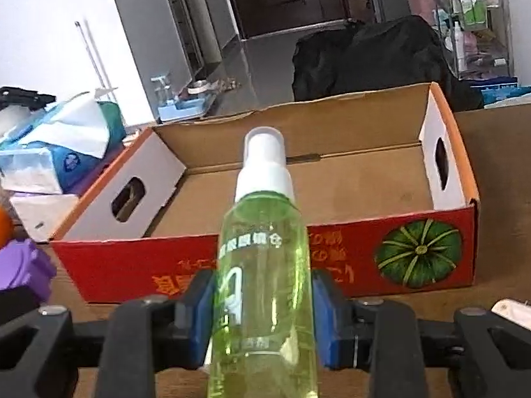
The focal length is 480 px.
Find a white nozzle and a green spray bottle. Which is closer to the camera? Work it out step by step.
White nozzle: pixel (262, 171), depth ≈ 16.6 cm
Green spray bottle: pixel (262, 330), depth ≈ 11.4 cm
Comparison: 11.4 < 16.6
Answer: green spray bottle
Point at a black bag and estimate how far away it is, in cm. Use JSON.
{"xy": [397, 53], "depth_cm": 144.7}
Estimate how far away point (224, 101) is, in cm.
323.4
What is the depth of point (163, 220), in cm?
49.1
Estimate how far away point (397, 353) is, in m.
0.075
